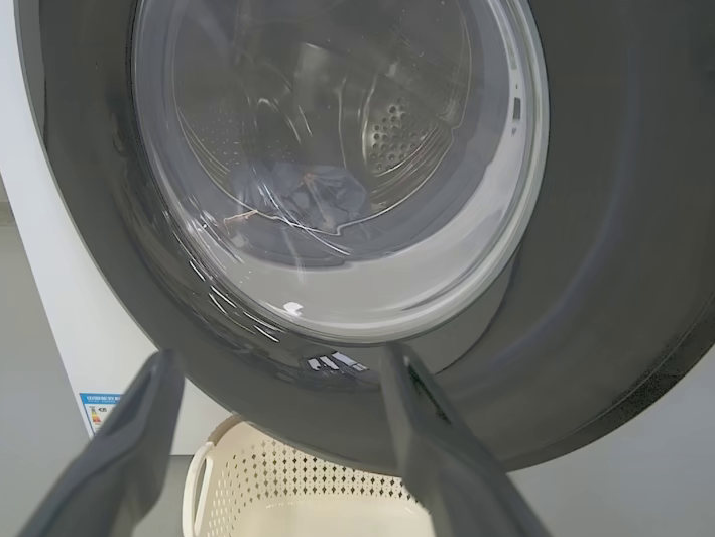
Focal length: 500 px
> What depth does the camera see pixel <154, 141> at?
0.382m
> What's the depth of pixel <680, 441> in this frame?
0.705m
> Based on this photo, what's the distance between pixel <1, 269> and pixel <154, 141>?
0.710m
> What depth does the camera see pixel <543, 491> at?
0.612m
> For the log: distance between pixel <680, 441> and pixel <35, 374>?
0.907m
